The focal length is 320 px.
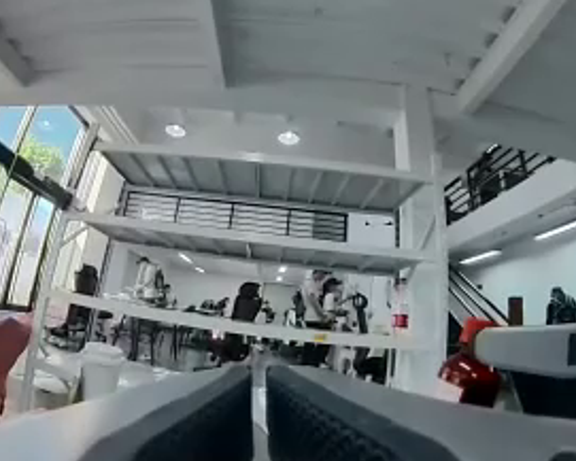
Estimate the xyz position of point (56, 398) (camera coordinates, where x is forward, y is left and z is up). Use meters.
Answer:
(1.526, 1.361, -1.037)

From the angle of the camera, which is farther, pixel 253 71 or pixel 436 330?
pixel 253 71

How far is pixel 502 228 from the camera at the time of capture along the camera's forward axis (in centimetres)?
487.3

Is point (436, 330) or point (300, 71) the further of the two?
point (300, 71)

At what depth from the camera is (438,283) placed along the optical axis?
1845 millimetres

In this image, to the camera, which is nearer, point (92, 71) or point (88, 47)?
point (88, 47)

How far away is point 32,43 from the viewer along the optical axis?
1924 millimetres

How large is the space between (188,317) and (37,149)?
5.51m

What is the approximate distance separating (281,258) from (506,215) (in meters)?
4.29

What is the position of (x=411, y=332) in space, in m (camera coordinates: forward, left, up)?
(1.837, -0.737, -0.609)

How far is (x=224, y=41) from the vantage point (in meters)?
1.96

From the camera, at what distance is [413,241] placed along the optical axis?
2035 millimetres

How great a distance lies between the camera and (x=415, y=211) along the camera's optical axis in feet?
6.77

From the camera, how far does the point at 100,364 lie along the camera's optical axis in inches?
20.66

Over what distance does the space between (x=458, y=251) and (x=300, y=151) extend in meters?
3.95

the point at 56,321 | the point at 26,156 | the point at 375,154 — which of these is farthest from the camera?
the point at 375,154

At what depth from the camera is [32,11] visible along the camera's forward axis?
5.318 feet

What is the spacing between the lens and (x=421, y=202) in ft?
6.81

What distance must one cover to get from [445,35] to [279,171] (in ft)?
4.83

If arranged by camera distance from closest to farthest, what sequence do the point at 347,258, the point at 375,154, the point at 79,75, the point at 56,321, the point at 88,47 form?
the point at 347,258 → the point at 88,47 → the point at 79,75 → the point at 56,321 → the point at 375,154

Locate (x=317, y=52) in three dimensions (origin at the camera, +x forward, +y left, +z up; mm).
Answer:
(2115, -232, 1280)

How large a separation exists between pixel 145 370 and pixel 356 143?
619.4 cm

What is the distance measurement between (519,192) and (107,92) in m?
5.30
